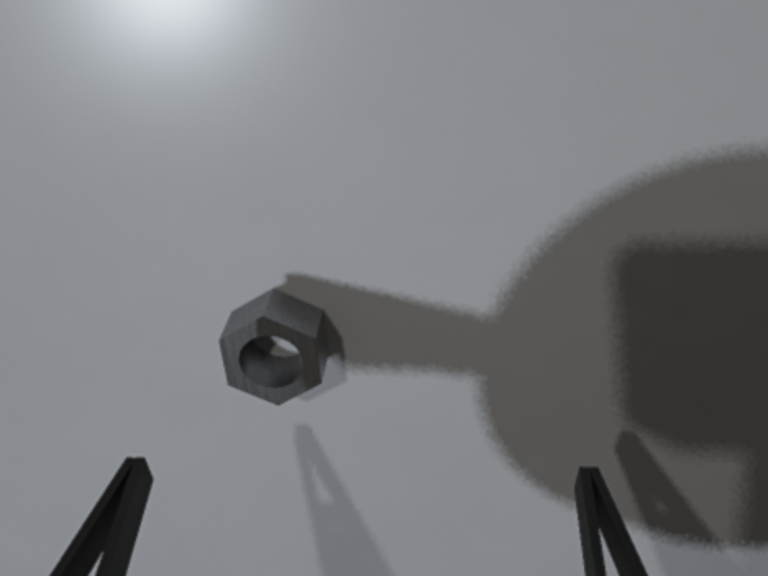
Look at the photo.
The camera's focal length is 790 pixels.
How far from the tips of my gripper is the nut seen at [266, 366] in mm? Answer in JSON.
Answer:
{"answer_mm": 48}
Is the spot at [338, 17] less than 100 mm from where the fingers end? Answer in JSON.
Answer:
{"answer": true}
Which direction, left or right, aligns the end effector with the spot at [739, 347]? Answer in JSON.
Answer:
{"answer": "right"}
How far to go forward till I'm level with the spot at [739, 347] in mm? Answer in JSON.
Answer:
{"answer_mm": 40}
